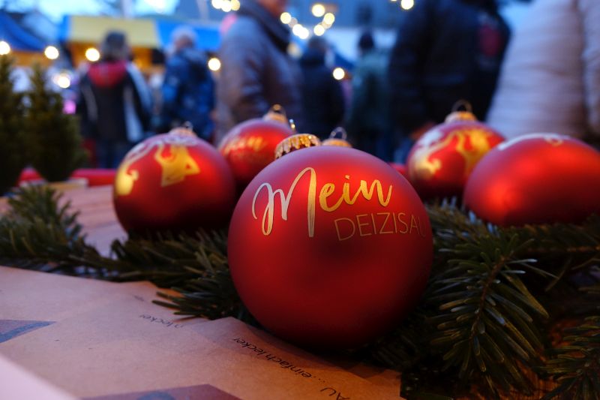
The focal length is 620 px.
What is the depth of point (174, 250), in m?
0.477
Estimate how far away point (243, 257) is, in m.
0.386
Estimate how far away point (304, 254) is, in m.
0.368
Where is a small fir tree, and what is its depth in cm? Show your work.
Pixel: (51, 132)
Edges: (36, 64), (63, 180)
Apparent size = √((63 − 36)² + (180 − 64)²) = 119 px
Real size ≈ 16.0 cm
Depth = focal length × real size ÷ apparent size = 620 × 16.0 ÷ 119 = 83.4 cm
